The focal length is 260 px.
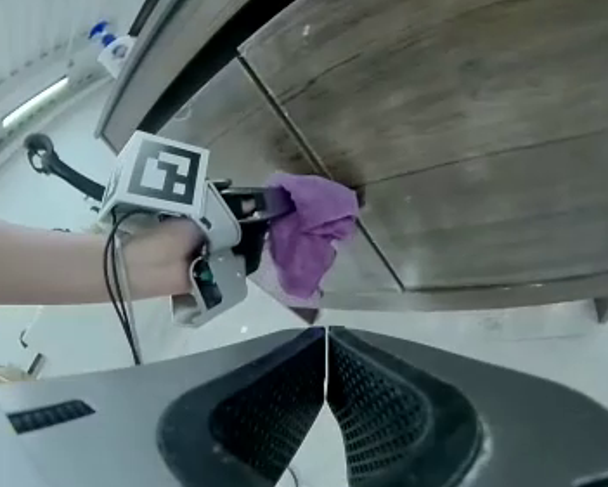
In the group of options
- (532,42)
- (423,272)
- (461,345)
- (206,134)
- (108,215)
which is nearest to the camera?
(532,42)

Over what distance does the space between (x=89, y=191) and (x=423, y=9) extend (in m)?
1.36

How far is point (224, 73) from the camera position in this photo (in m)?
0.23

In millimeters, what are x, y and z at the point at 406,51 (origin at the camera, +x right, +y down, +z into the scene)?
(78, -147, 159)

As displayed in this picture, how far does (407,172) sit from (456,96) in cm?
9.6

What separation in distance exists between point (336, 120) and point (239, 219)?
13.6 cm

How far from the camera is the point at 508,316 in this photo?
480mm

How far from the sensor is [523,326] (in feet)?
1.46

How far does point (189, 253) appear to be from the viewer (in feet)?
0.74

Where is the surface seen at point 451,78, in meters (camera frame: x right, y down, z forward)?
(0.116, -0.127, 0.162)

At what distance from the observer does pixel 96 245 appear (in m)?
0.19

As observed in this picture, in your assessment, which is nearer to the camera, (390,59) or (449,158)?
(390,59)

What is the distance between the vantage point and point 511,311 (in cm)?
47.9

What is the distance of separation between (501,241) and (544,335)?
331 millimetres

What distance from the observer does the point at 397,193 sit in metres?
0.28

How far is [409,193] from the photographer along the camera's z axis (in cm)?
27.7

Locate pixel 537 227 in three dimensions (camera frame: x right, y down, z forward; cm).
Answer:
(27.1, -0.9, 24.1)

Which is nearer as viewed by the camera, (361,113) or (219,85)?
(361,113)

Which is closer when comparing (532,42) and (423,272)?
(532,42)

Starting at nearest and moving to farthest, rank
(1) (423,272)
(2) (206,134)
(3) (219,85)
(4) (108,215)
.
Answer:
(4) (108,215)
(3) (219,85)
(2) (206,134)
(1) (423,272)

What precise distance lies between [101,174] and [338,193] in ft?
17.44

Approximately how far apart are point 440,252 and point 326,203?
0.598 feet

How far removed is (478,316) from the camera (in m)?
0.53
